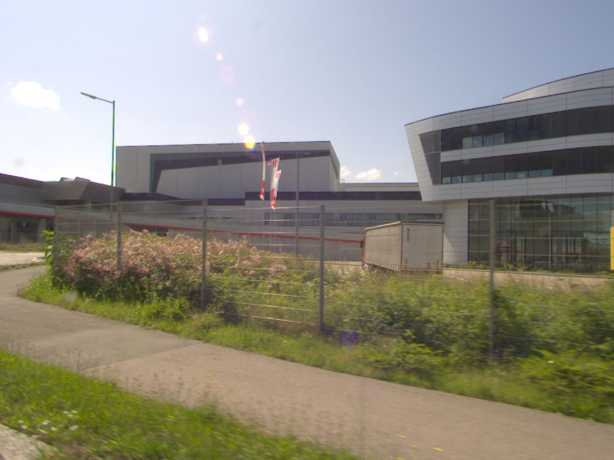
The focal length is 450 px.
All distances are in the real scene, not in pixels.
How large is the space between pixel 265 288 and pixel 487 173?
166 ft

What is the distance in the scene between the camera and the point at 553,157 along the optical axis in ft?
164

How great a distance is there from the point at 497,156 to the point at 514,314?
52.4 m

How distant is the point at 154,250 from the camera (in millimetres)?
10106

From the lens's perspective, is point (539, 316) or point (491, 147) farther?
point (491, 147)

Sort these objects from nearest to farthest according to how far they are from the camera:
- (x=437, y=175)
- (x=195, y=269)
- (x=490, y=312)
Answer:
(x=490, y=312), (x=195, y=269), (x=437, y=175)

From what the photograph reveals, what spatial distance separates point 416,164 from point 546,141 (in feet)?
52.0

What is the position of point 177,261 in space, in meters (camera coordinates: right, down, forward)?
(-2.54, 0.60, 8.74)

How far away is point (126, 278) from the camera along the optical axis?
9.54m

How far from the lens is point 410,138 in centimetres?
6214

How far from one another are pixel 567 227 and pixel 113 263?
8723mm

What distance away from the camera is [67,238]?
10.9 metres

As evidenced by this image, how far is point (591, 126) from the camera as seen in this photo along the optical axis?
48.0m

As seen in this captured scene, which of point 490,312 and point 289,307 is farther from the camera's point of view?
point 289,307

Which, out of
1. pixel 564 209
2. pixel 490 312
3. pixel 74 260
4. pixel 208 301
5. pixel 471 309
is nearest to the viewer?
pixel 564 209

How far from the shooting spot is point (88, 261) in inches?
411

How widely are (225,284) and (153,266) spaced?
1921 millimetres

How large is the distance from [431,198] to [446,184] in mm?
2595

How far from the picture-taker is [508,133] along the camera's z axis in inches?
2084

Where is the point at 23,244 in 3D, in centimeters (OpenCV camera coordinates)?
(-3393, 172, 5318)

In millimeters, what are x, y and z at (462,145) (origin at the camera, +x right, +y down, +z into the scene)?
(19151, -10005, 56277)

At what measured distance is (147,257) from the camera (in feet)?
31.5

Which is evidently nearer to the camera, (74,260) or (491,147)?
(74,260)
